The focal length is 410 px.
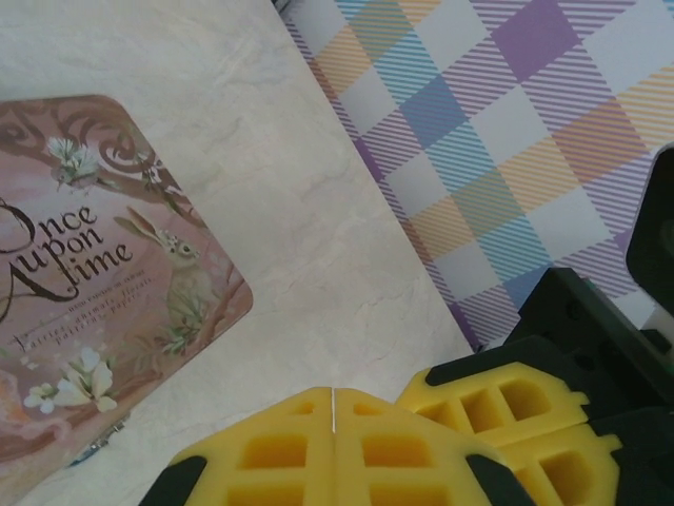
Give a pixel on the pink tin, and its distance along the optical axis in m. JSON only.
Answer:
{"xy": [96, 263], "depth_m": 0.225}

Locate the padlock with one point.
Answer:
(96,451)

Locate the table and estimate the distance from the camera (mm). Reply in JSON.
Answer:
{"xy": [315, 210], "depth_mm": 541}

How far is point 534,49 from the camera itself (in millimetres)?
590

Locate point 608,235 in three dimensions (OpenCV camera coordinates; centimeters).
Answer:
(40.8, -2.8, 60.3)

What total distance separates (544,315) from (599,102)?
573 millimetres

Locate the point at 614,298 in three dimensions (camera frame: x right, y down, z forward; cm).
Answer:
(42.9, 6.7, 61.9)

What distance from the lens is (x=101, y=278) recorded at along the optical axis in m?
0.224

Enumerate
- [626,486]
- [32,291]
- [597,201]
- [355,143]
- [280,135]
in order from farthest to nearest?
[355,143]
[597,201]
[280,135]
[32,291]
[626,486]

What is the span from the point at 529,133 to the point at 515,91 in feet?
0.218

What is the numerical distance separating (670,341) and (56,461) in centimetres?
23.5

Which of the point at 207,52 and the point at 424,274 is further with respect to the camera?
the point at 424,274

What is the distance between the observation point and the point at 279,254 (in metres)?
0.457

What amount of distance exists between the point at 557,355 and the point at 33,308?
220mm

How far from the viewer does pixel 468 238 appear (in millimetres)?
712

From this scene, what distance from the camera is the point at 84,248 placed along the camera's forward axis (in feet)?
0.736

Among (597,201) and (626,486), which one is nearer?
(626,486)

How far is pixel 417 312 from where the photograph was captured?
61.1 cm

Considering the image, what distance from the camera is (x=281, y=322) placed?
16.43 inches

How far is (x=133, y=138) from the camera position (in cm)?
27.8
